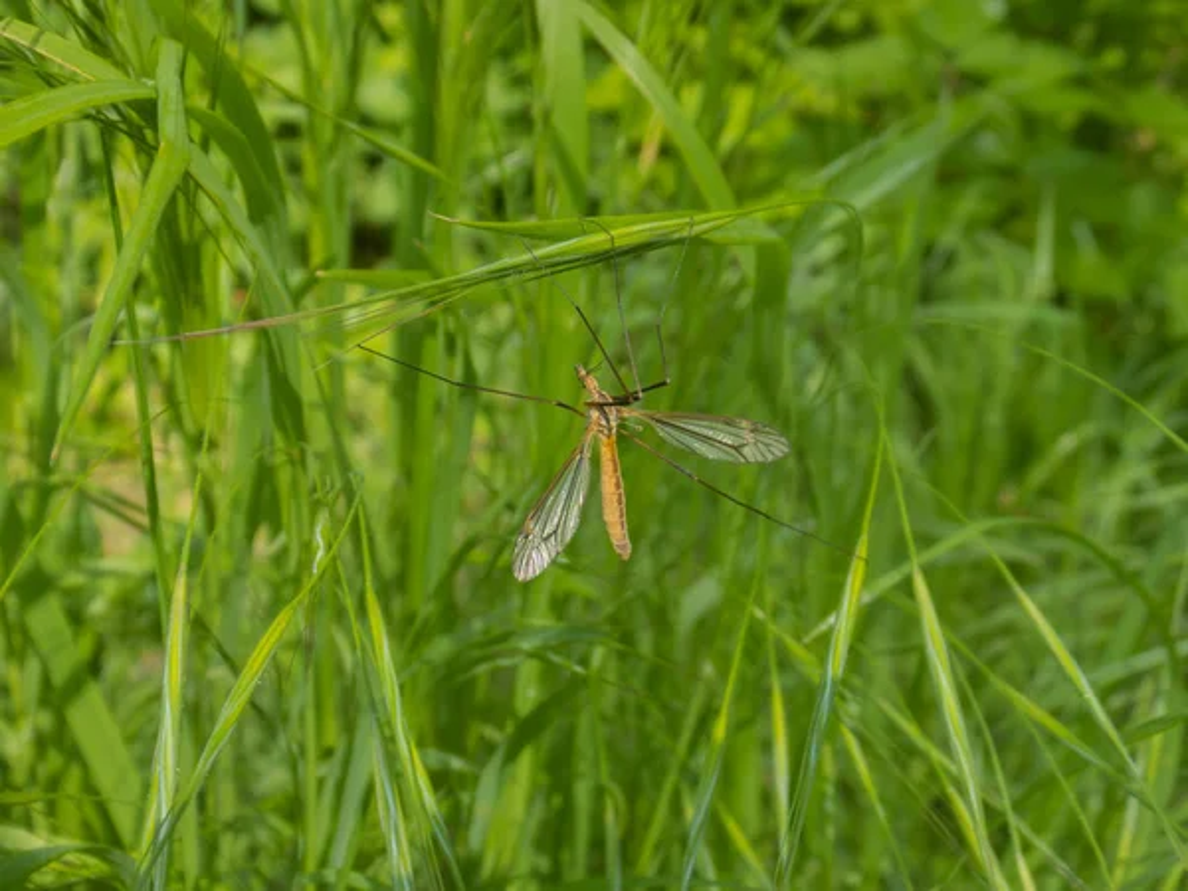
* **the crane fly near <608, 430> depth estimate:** 281 mm
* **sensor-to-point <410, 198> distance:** 286 mm
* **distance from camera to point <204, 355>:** 272 mm
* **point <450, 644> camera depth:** 275 mm
